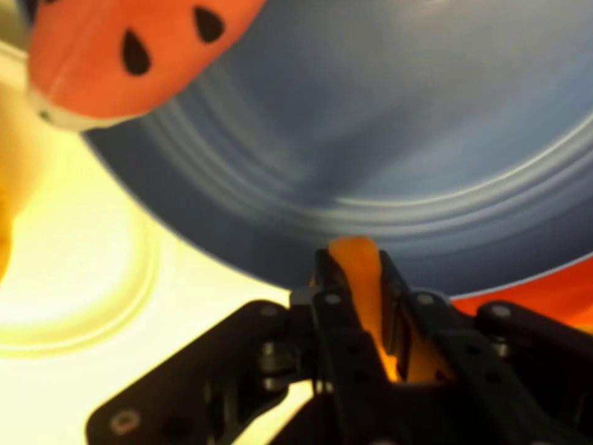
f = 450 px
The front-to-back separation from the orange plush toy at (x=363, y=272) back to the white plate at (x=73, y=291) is 77 mm.
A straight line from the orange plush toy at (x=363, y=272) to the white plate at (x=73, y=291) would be 160 mm long.
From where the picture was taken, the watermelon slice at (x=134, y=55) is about 113 mm away.
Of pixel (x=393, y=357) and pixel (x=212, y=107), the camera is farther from pixel (x=212, y=107).
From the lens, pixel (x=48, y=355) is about 257 mm away.
